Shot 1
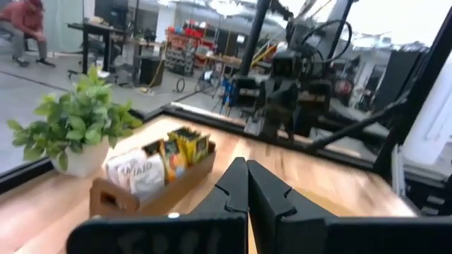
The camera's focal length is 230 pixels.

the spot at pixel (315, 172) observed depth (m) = 0.67
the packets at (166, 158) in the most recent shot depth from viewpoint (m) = 0.40
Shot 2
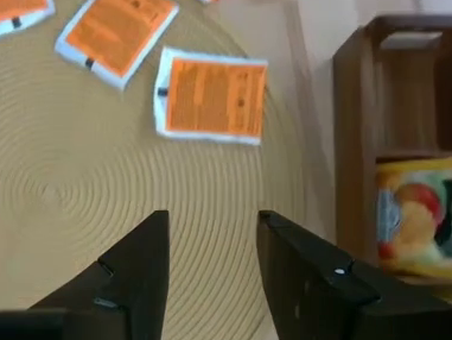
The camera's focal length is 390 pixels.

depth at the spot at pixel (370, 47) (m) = 0.26
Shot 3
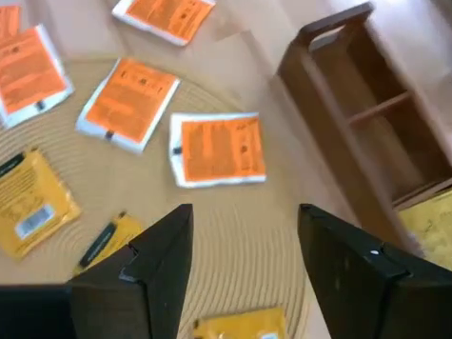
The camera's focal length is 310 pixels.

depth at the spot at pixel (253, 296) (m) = 0.26
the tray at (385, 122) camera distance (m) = 0.29
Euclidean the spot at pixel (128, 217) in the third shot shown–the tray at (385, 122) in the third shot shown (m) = 0.25
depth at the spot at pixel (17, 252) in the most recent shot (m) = 0.25
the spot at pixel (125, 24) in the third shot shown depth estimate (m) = 0.30
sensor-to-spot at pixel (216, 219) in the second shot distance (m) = 0.28
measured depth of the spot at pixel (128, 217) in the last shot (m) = 0.26
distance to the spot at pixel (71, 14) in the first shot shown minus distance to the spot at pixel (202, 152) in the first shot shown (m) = 3.36
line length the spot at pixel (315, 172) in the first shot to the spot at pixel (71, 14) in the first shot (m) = 4.79
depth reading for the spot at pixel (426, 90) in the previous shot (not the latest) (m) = 0.30
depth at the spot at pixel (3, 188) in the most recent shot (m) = 0.26
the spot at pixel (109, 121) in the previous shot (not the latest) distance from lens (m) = 0.28
